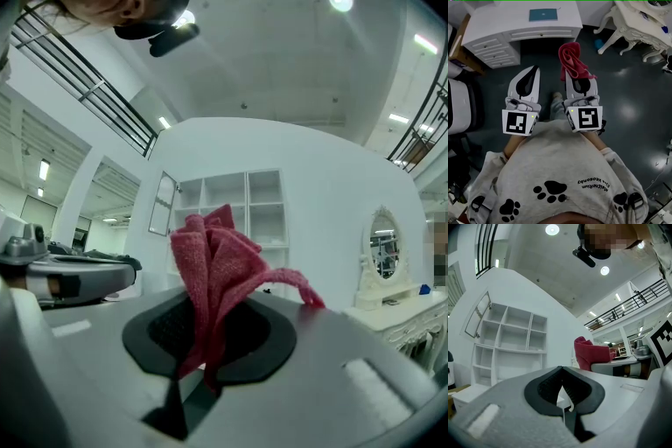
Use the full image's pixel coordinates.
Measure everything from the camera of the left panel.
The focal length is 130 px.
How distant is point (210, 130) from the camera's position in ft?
5.938

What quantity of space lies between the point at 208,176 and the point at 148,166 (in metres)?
1.618

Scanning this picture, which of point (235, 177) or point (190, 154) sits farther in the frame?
point (190, 154)

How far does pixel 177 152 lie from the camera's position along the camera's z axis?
73.58 inches

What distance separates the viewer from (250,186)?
126.6 cm

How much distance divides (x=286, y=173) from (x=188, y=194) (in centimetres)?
107.1

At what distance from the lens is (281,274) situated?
7.2cm

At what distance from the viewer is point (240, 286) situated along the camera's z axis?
77 mm

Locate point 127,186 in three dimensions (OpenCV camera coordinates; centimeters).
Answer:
(-224.0, -88.4, 256.3)

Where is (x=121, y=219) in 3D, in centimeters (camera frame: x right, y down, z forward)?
(-394.3, -13.2, 431.3)

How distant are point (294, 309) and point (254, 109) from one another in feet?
16.866

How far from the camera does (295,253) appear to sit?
102.7cm

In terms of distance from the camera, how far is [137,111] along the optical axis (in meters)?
1.902

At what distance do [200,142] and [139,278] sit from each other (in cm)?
196.7

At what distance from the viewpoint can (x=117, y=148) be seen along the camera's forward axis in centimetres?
153.3

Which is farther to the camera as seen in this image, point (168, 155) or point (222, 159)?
point (168, 155)

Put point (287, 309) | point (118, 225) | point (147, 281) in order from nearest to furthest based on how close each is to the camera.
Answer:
point (287, 309)
point (147, 281)
point (118, 225)
